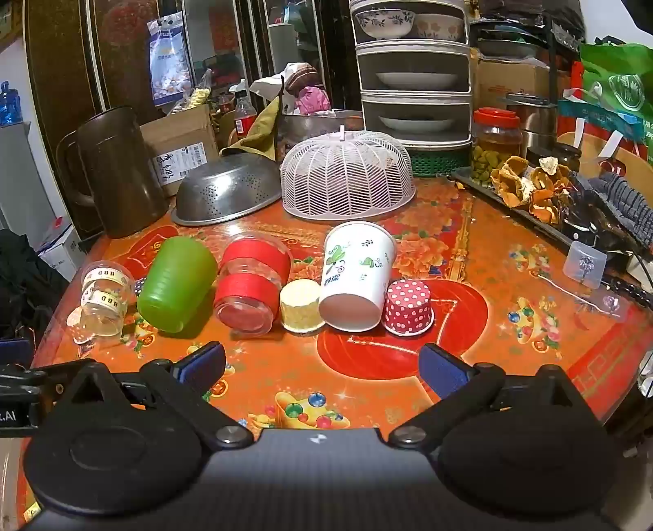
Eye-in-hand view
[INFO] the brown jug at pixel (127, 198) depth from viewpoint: 506 mm
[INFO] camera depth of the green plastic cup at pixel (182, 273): 277 mm
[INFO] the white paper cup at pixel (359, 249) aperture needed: 57 mm
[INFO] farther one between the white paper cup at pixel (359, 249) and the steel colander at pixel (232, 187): the steel colander
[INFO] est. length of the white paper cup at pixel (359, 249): 99 mm
